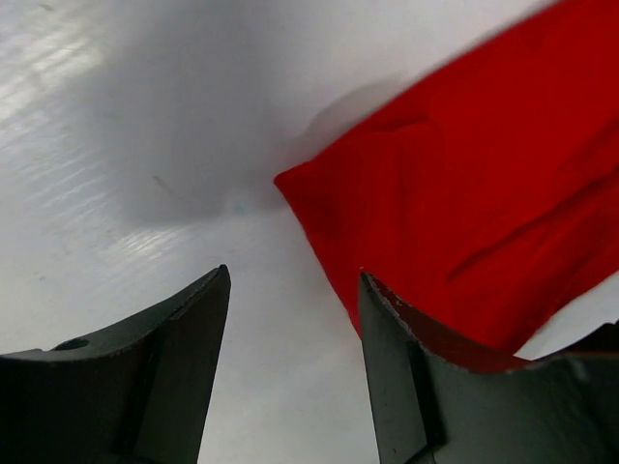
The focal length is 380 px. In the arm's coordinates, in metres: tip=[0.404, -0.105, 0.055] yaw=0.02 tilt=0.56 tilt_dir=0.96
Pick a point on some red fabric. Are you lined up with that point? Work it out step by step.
Red fabric: pixel (471, 193)
Spot straight below the gripper: (265, 234)
Gap right in the picture ~ 0.116 m
Gap up in the picture ~ 0.012 m
Picture right, in the arm's axes = (cos(yaw), sin(yaw)) = (cos(0.02), sin(0.02)) = (1.000, 0.020)
Picture up, in the arm's axes = (-sin(yaw), cos(yaw)) = (-0.020, 1.000)
Move = gap right * picture right + gap up * picture up = 0.116 * (1.000, 0.020) + 0.012 * (-0.020, 1.000) = (0.116, 0.014) m
Target = tip + move = (0.404, -0.105) + (0.116, 0.014) = (0.520, -0.091) m
Length of the move = sqrt(0.116**2 + 0.014**2) = 0.117 m
Lined up (within 0.02 m)? 0.117 >= 0.02, so no
